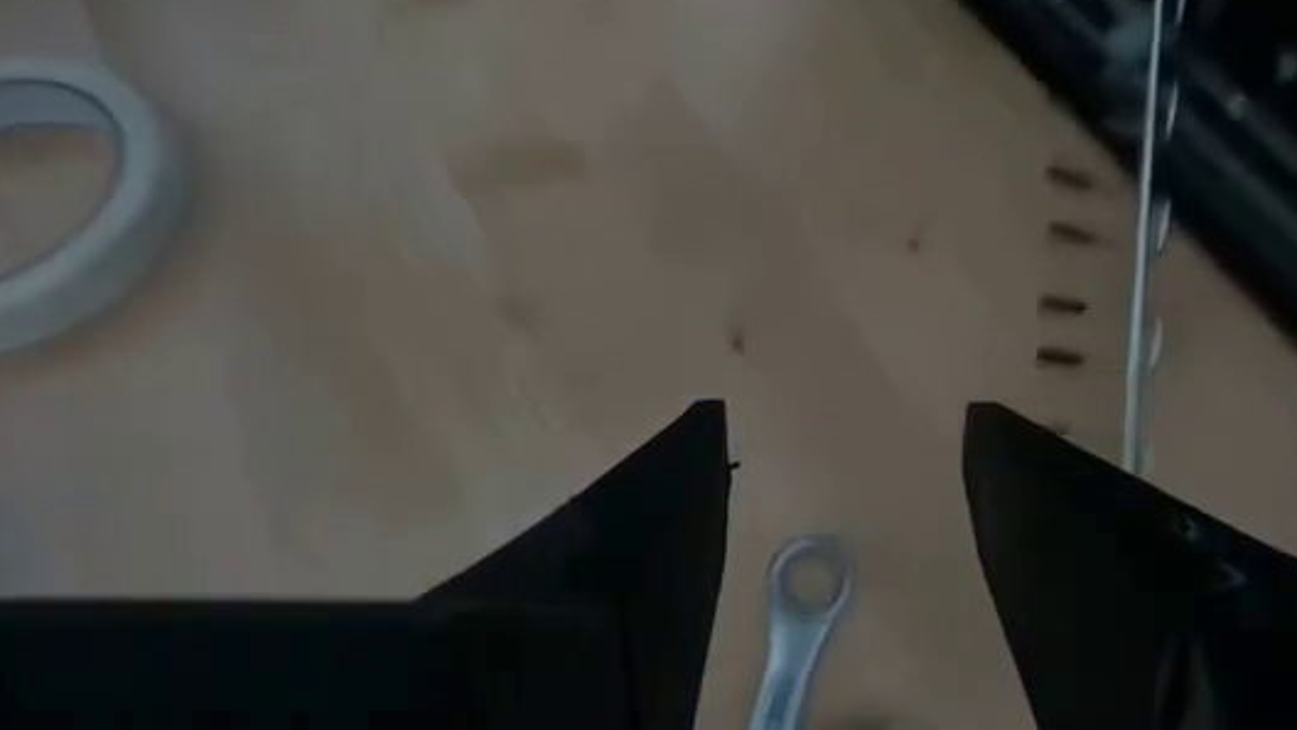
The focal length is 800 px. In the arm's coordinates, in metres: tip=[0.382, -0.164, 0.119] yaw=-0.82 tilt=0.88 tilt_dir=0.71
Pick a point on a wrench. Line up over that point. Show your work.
Wrench: pixel (799, 623)
Spot straight below the gripper: (780, 587)
Gap right in the image ~ 0.005 m
Gap up in the image ~ -0.009 m
Image right, in the arm's axes = (cos(yaw), sin(yaw)) = (cos(-0.82), sin(-0.82)) = (0.682, -0.731)
Image up, in the arm's axes = (-sin(yaw), cos(yaw)) = (0.731, 0.682)
Move = gap right * image right + gap up * image up = 0.005 * (0.682, -0.731) + (-0.009) * (0.731, 0.682) = (-0.003, -0.010) m
Target = tip + move = (0.382, -0.164) + (-0.003, -0.010) = (0.379, -0.174) m
Distance to move = sqrt((-0.003)**2 + (-0.010)**2) = 0.010 m
Already lined up (within 0.02 m)? 0.010 < 0.02, so yes
